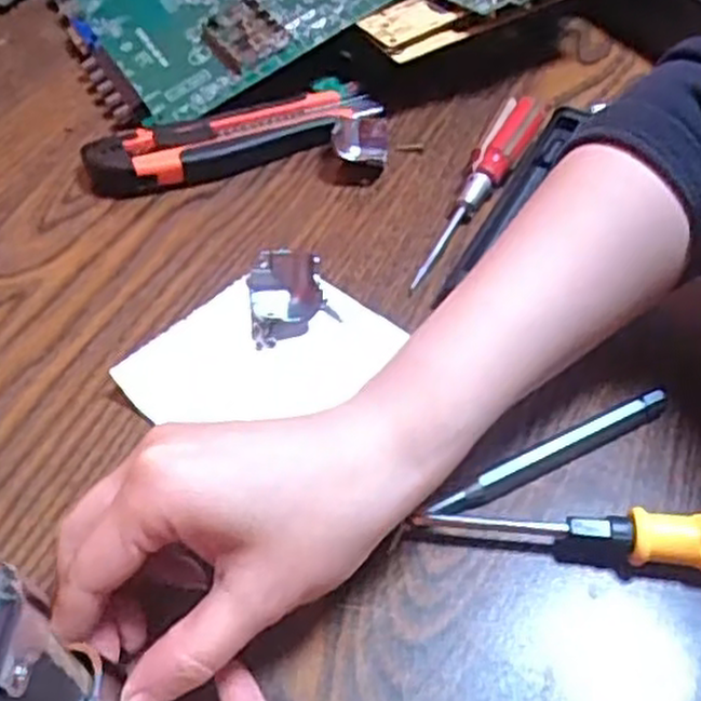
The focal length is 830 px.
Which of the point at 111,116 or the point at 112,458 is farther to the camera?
the point at 111,116

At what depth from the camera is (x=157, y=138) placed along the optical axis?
43.7cm

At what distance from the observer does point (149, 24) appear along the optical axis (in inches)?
20.55

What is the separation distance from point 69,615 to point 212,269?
0.636 ft

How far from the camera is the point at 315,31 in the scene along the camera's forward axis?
475 millimetres

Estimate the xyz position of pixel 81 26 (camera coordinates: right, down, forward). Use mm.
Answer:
(-170, -205, 528)

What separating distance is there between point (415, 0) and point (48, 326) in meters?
0.273

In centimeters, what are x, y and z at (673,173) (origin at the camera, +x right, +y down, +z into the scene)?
(11.6, -6.4, 29.3)

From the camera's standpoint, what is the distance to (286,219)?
1.405 feet

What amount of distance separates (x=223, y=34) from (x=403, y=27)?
10.7 centimetres

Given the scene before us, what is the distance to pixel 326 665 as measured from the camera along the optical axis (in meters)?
0.286

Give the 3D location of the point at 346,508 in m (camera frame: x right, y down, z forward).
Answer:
(-0.001, 0.047, 0.252)

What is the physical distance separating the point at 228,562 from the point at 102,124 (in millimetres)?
311

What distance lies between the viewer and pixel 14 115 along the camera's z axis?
18.92 inches

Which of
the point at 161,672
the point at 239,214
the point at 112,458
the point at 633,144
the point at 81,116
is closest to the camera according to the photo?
the point at 161,672

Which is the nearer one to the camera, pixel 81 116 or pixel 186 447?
pixel 186 447

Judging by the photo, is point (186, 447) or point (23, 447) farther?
point (23, 447)

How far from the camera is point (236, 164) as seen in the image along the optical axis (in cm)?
44.6

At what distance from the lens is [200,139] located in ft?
1.453

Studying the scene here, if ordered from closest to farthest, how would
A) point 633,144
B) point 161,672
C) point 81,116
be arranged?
point 161,672 → point 633,144 → point 81,116

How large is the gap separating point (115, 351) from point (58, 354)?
0.024 m

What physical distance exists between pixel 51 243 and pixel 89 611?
0.717 feet

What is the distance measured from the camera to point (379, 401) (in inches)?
10.85
